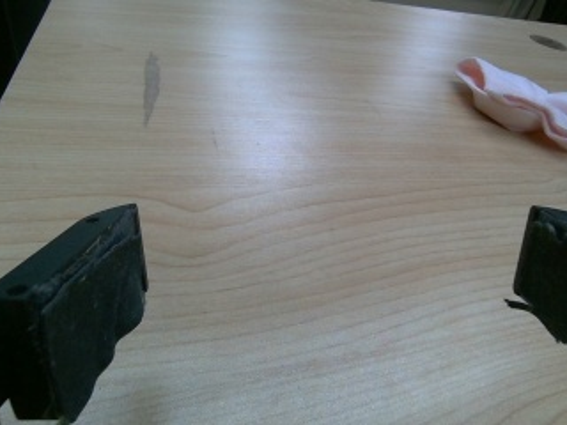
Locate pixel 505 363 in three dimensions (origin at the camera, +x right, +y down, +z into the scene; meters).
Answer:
(0.081, 0.055, 0.137)

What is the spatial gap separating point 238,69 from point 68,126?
122 millimetres

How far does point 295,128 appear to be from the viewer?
227 millimetres

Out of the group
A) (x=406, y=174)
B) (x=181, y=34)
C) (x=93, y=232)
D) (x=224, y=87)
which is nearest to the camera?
(x=93, y=232)

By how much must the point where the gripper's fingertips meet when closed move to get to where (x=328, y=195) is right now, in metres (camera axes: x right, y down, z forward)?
(0.010, -0.016, 0.074)

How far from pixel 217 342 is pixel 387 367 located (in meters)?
0.058

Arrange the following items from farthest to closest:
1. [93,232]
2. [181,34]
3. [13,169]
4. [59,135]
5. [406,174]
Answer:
[181,34] > [406,174] > [59,135] > [13,169] > [93,232]

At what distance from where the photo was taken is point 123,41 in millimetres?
269

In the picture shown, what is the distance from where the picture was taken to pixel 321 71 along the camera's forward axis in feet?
0.951

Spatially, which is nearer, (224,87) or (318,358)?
(318,358)

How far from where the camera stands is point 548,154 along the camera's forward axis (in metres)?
0.259

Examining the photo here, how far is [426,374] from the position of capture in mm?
129

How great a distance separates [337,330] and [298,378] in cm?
2.3

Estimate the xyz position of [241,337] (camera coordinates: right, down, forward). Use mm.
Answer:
(-14, 42, 128)

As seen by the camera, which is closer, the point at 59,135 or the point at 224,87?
the point at 59,135

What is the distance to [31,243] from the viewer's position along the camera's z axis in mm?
141

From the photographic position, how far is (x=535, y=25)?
21.10 inches

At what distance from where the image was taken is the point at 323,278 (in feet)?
0.497

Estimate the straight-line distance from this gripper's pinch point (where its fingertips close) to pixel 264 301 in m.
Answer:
0.040

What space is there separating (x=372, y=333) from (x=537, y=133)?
0.772 feet

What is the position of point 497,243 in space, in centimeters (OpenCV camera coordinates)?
(10.4, 1.5, 18.4)

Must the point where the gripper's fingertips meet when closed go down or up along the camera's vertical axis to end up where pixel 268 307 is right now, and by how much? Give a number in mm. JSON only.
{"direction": "down", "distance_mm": 26}

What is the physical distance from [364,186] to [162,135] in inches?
4.24

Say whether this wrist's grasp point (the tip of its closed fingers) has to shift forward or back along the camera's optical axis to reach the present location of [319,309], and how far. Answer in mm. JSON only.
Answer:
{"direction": "forward", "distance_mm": 28}

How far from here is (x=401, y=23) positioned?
0.421 meters

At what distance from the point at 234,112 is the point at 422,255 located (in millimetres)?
133

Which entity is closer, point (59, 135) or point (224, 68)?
point (59, 135)
